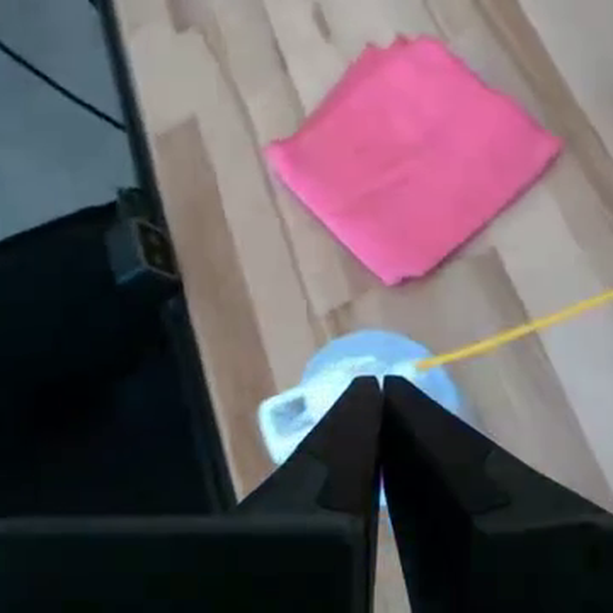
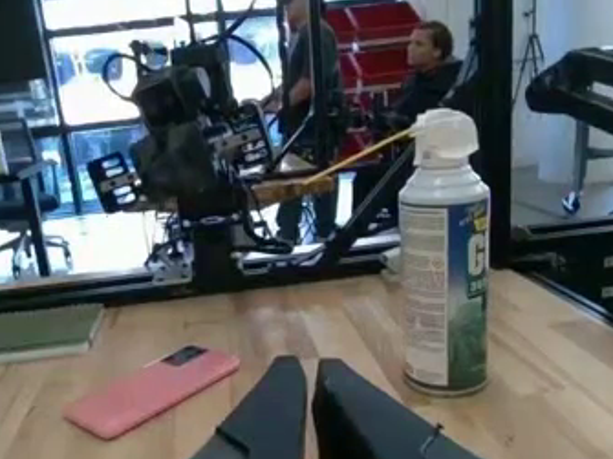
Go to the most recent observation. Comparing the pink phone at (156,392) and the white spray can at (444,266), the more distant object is the pink phone.
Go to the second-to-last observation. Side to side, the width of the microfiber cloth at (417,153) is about 15 centimeters.
